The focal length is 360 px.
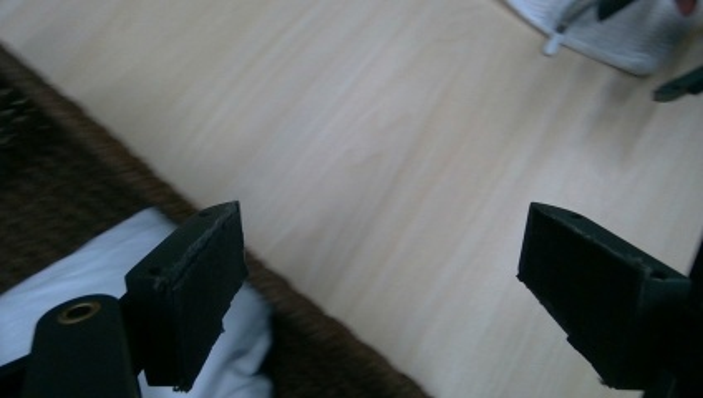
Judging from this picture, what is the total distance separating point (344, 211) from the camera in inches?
10.55

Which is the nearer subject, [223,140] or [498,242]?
[498,242]

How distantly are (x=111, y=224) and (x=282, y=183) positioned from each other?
0.13m

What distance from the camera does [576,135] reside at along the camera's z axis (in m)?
0.29

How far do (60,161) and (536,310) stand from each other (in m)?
0.37

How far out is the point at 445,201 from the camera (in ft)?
0.89

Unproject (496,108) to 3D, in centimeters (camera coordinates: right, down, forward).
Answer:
(12.1, -7.4, 29.5)

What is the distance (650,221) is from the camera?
0.882ft

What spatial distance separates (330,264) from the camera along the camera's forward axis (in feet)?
0.84

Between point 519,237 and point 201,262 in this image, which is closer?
point 201,262

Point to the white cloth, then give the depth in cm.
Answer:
(75,269), 20.8 cm

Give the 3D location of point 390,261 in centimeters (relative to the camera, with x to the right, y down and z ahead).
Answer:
(2.9, 4.5, 25.8)

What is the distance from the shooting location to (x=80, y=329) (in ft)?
0.18

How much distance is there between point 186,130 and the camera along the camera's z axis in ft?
0.94

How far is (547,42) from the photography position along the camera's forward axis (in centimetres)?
31.1

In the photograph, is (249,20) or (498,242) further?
(249,20)

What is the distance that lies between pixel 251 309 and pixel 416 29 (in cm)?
26.8

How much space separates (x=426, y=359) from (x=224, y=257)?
7.89 inches
